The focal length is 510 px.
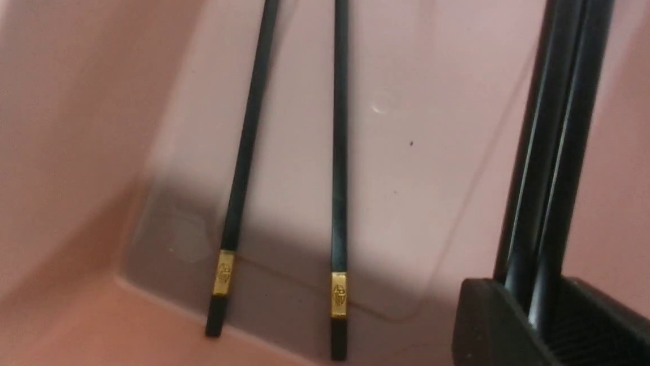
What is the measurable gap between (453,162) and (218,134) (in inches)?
4.09

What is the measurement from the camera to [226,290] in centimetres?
22.8

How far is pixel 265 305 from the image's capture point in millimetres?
230

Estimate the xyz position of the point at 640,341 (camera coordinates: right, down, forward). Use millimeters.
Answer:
(55, 28, 90)

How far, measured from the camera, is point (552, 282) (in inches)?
4.29

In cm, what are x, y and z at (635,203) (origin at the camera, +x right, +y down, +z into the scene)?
(12.4, 0.8, 20.5)

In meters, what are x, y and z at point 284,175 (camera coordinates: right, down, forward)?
(-0.018, -0.003, 0.226)

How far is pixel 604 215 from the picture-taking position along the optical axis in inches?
8.11

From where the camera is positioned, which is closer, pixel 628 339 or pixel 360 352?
pixel 628 339

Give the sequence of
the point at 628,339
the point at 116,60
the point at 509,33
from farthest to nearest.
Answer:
the point at 509,33 → the point at 116,60 → the point at 628,339

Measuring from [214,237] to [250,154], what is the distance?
0.133 feet

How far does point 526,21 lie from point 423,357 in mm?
151

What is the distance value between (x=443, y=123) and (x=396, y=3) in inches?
2.16

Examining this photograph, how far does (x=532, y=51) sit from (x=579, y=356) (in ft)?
0.509

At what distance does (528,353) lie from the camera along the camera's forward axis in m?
0.088

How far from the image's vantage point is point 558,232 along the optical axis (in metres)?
0.108

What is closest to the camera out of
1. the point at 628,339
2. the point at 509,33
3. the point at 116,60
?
the point at 628,339

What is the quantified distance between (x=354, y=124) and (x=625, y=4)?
0.121 metres

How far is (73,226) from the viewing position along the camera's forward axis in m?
0.195

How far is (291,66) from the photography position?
0.223 metres

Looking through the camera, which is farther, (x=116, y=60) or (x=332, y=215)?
(x=332, y=215)

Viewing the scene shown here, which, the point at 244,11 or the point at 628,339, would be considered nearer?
the point at 628,339

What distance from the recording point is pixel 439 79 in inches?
8.69
